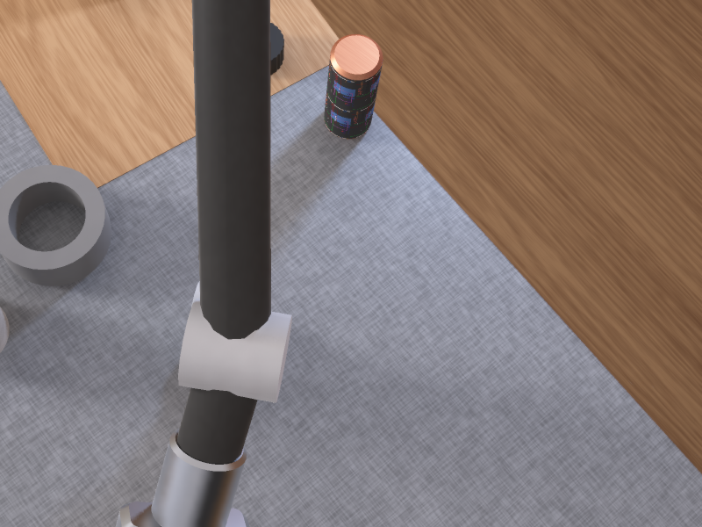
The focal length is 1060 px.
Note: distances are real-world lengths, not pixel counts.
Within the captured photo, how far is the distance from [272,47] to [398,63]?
113.6cm

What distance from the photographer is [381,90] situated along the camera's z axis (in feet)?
7.369

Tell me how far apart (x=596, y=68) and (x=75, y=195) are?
1.507 metres

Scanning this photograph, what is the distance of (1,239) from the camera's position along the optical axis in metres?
1.050

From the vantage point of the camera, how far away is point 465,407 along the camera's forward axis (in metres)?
1.074

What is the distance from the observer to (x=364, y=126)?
1.155 meters

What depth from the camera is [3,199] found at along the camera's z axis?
106.5 cm

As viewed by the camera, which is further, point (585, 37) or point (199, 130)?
point (585, 37)

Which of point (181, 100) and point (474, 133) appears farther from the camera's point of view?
point (474, 133)

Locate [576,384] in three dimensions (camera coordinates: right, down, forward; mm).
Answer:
(232, 124, 1091)

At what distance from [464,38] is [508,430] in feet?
4.614

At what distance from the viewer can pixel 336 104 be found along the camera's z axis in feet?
3.632

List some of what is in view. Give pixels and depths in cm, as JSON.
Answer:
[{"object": "can", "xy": [352, 85], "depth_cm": 106.2}]

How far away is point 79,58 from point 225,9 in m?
0.665

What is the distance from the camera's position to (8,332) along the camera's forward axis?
3.491 feet

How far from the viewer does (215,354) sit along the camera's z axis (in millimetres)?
634

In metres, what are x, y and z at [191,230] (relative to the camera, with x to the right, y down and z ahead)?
(-0.168, -0.035, 1.121)
